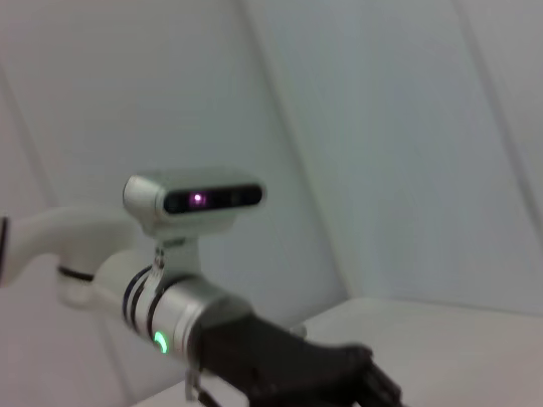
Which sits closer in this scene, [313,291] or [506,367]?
[506,367]

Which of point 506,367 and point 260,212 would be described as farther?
point 260,212

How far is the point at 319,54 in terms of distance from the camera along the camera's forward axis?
0.887 meters

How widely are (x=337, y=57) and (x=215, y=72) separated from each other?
0.223 m

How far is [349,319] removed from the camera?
92.2 centimetres

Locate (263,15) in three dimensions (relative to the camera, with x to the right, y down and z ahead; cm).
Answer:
(-1.2, -30.2, 97.6)

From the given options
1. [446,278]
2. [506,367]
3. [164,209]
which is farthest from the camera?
[446,278]

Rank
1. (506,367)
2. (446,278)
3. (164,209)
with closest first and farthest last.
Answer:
(164,209), (506,367), (446,278)

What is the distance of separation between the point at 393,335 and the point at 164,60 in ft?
1.743

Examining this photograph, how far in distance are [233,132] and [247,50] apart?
0.140 meters

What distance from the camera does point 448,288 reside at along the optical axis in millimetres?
811

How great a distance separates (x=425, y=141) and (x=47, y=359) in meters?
0.580

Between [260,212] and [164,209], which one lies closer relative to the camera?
[164,209]

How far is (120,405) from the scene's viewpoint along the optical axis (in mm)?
866

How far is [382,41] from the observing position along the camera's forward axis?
746 mm

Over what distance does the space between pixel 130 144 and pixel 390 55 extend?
407mm

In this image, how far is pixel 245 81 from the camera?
0.997m

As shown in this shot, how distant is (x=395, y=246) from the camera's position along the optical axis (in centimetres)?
88.7

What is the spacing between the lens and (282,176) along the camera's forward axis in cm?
101.0

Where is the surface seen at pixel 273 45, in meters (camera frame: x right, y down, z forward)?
(0.002, -0.257, 0.987)

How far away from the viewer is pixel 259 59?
1008mm

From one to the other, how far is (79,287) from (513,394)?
39.3 cm

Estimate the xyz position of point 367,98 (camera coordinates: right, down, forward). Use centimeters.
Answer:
(13.0, -14.1, 82.1)
